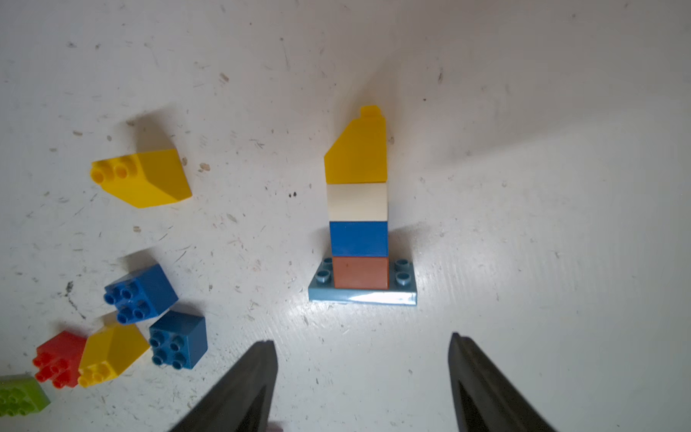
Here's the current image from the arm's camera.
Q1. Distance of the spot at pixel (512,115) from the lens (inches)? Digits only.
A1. 5.6

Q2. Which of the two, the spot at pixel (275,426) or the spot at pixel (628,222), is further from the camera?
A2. spot at pixel (275,426)

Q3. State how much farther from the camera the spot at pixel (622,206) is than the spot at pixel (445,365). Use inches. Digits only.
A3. 2.5

